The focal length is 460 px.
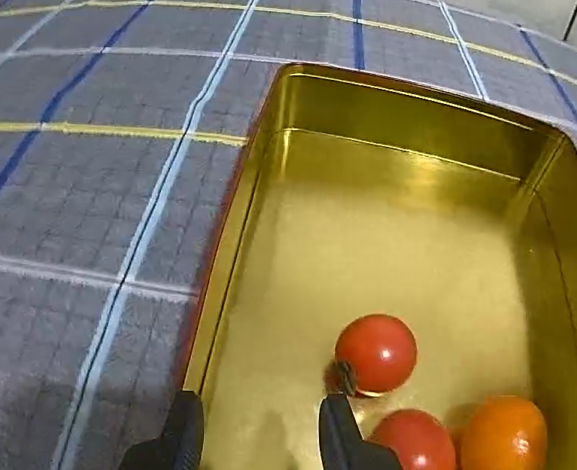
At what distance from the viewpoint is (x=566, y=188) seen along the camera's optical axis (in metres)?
0.233

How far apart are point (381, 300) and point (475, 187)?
0.361ft

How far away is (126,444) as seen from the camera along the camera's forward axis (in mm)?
152

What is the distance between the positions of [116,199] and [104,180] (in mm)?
17

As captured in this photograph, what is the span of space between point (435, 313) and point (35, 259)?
0.634ft

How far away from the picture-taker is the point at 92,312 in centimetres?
18.7

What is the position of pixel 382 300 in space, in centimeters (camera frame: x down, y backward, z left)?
(2.9, -20.6, -4.3)

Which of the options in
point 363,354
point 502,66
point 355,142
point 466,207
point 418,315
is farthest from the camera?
point 502,66

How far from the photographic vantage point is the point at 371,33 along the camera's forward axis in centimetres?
39.4

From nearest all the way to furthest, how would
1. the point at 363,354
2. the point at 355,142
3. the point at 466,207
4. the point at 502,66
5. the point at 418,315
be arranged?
1. the point at 363,354
2. the point at 418,315
3. the point at 466,207
4. the point at 355,142
5. the point at 502,66

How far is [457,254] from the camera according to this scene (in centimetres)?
22.8

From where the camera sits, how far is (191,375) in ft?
0.428

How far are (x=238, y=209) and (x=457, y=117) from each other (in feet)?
0.494

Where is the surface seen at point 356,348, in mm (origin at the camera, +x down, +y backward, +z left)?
(41, -163, -25)

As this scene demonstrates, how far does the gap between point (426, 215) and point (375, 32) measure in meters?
0.234

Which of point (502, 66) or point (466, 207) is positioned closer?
point (466, 207)

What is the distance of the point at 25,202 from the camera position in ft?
0.742

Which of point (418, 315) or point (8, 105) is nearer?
point (418, 315)

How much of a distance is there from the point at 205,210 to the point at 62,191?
8.3cm

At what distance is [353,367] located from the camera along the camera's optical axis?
0.162 metres

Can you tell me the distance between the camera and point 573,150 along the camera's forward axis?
22.8 centimetres

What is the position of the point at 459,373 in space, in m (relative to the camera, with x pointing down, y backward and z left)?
(0.059, -0.185, -0.075)

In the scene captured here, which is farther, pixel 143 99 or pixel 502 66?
pixel 502 66
